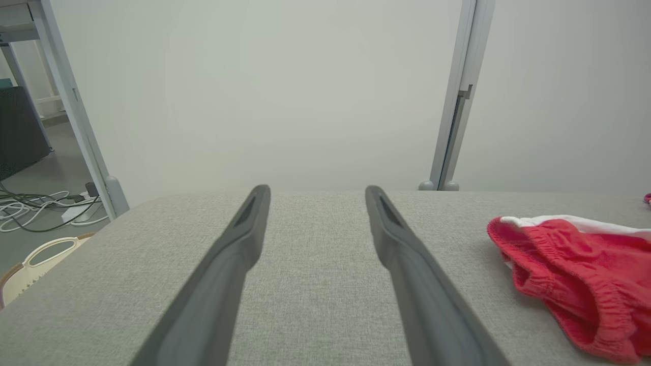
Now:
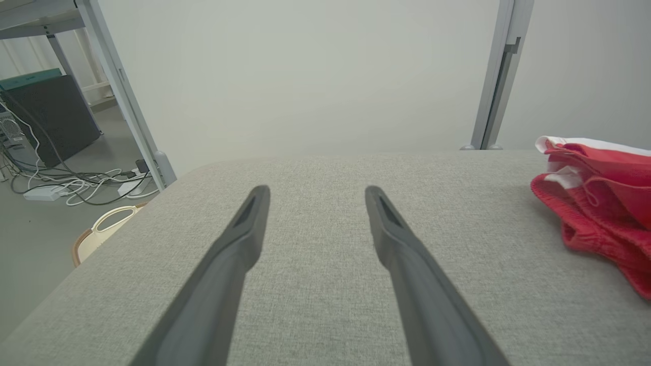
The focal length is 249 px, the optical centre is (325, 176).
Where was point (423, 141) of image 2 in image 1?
[386, 175]
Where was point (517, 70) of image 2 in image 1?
[470, 114]
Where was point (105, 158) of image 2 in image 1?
[53, 178]
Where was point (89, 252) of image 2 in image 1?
[18, 291]
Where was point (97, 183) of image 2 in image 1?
[39, 207]
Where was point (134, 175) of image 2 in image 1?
[82, 199]
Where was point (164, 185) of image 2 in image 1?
[114, 212]
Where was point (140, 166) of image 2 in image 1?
[89, 190]
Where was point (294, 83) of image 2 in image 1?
[260, 114]
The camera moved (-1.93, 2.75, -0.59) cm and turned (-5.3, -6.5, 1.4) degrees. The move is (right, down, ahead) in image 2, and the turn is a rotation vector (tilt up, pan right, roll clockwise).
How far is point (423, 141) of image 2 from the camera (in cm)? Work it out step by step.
In image 1: (386, 175)
Lens distortion: small
Without the rotation = (386, 175) rotated by (5.3, 6.5, -1.4) degrees = (417, 150)
Disparity in y = 150 - 141 = 9 px, too small to triangulate
Depth by eye: about 68.8 cm
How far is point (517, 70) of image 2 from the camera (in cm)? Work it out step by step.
In image 1: (470, 114)
Lens distortion: small
Without the rotation = (470, 114) rotated by (5.3, 6.5, -1.4) degrees = (514, 78)
Disparity in y = 78 - 70 = 8 px, too small to triangulate
Depth by eye: about 56.8 cm
